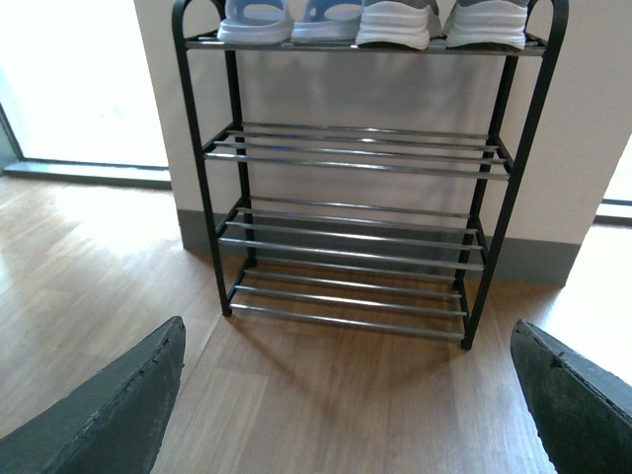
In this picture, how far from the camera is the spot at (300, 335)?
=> 79.1 cm
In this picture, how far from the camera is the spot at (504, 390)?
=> 67.8 cm
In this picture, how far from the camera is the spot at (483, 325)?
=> 80.5 cm
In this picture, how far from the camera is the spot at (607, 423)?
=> 7.0 cm
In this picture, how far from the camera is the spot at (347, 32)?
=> 49.8 cm
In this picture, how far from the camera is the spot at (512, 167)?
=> 53.6 cm
